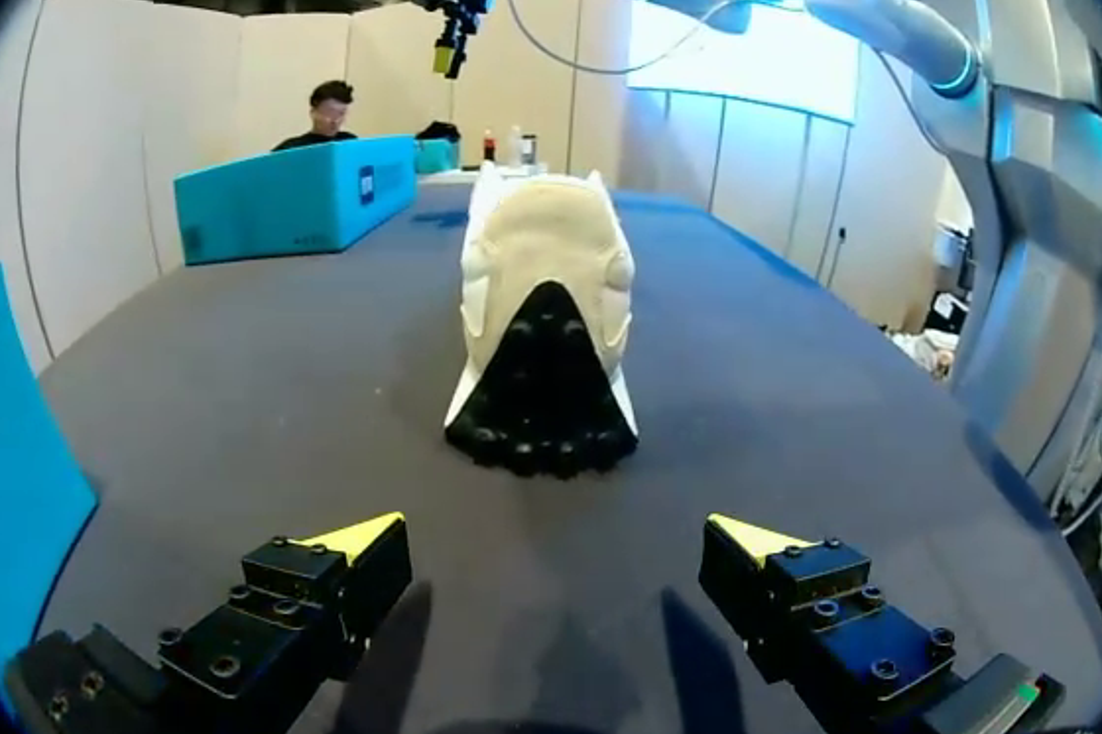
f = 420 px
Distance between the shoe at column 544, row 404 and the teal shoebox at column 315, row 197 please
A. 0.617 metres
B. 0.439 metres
B

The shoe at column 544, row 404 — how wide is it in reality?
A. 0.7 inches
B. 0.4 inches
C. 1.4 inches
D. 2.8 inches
D

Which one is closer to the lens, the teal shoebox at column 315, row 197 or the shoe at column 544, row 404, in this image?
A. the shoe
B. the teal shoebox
A

